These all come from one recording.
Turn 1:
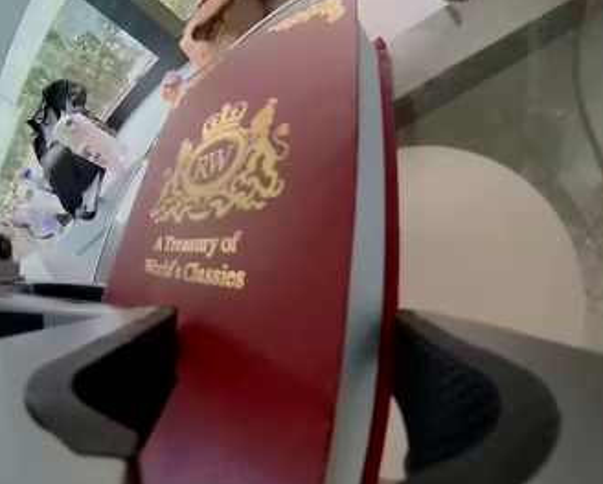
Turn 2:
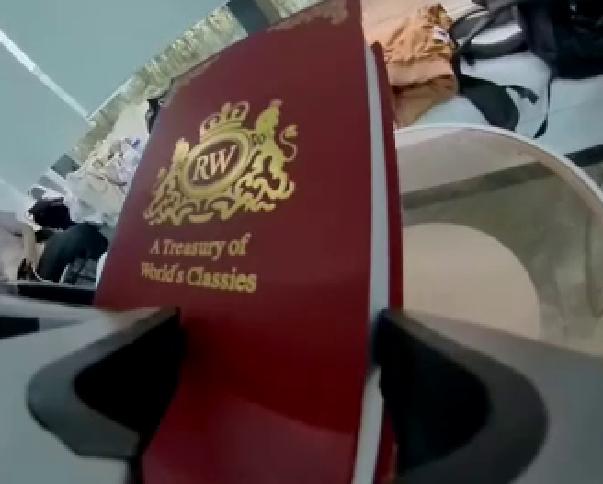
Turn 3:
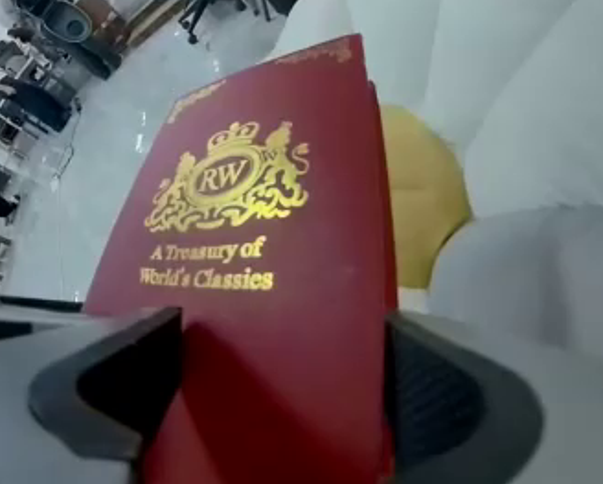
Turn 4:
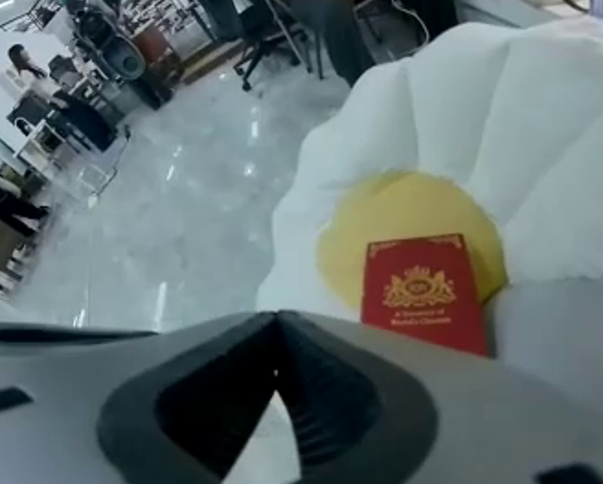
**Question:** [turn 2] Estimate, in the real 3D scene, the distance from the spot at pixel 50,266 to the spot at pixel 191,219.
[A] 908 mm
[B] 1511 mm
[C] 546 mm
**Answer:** B

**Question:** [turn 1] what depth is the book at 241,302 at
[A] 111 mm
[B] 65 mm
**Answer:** A

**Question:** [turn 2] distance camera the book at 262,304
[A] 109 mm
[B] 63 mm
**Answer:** A

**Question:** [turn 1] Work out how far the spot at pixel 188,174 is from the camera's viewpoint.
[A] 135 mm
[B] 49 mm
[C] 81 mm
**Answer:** A

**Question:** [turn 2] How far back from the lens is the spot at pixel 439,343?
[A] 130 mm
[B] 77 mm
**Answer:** B

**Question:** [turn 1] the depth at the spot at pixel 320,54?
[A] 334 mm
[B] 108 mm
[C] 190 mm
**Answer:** B

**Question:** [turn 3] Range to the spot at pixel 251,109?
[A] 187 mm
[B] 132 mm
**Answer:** B

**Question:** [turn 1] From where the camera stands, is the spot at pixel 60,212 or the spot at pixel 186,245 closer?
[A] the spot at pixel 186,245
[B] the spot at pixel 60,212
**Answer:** A

